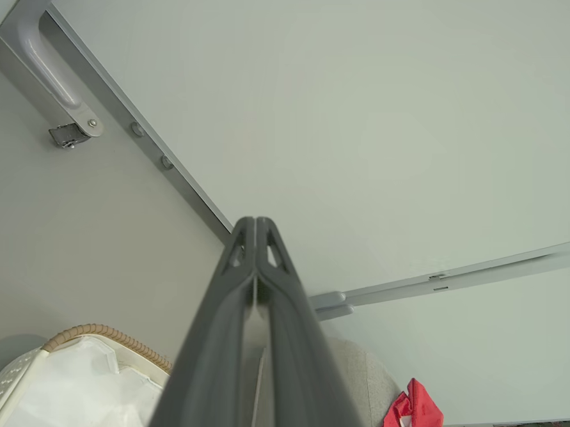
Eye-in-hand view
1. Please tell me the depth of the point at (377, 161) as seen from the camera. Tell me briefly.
The point at (377, 161) sits about 64.5 cm away.
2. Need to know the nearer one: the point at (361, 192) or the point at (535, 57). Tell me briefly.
The point at (535, 57) is nearer the lens.
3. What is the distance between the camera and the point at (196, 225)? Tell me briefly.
Roughly 78.5 cm.
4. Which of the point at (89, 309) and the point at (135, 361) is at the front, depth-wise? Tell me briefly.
The point at (135, 361) is the nearer one.
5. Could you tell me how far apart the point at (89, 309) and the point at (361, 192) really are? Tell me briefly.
Around 56.9 cm.
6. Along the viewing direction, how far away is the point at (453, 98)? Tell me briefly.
Looks like 55.3 cm.
